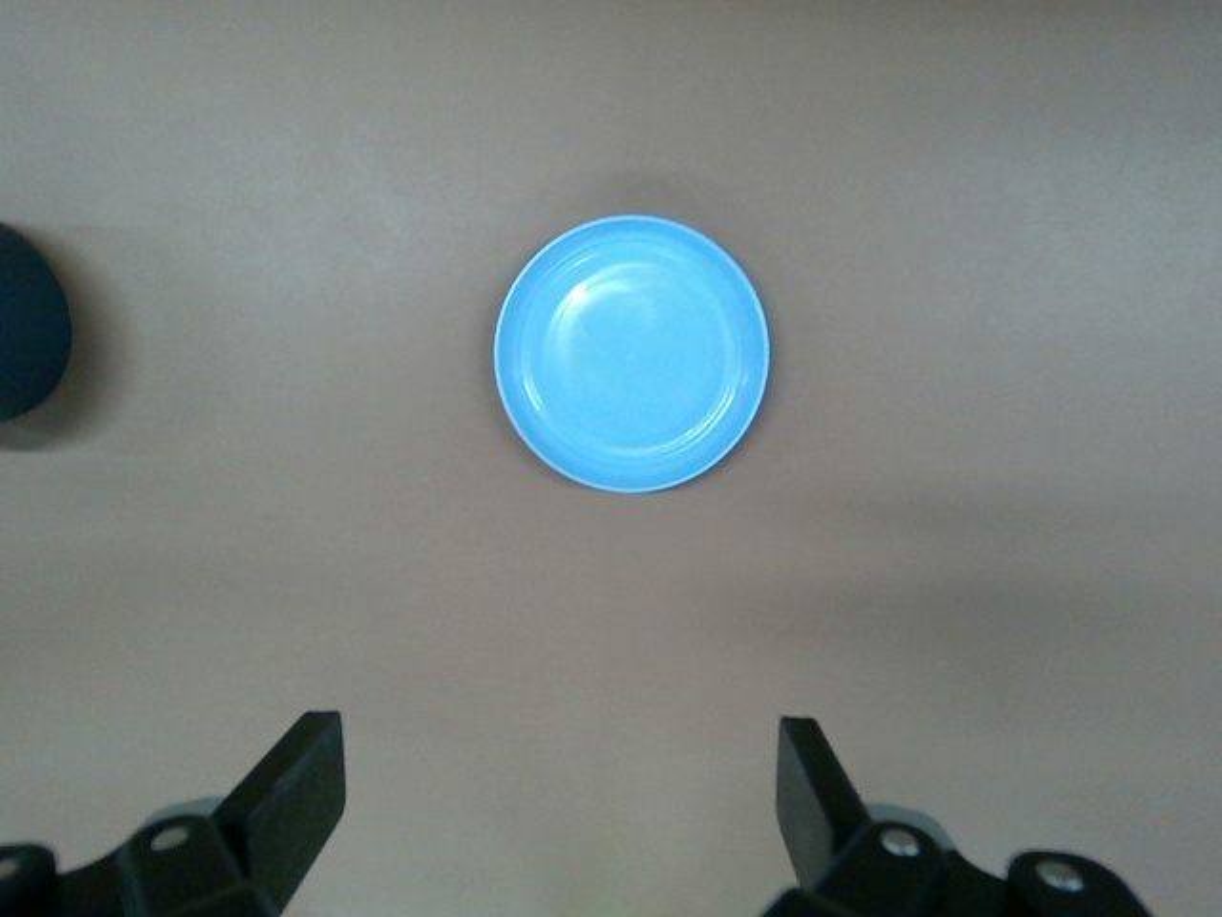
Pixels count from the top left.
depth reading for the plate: 21.6 in.
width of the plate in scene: 7.9 in.
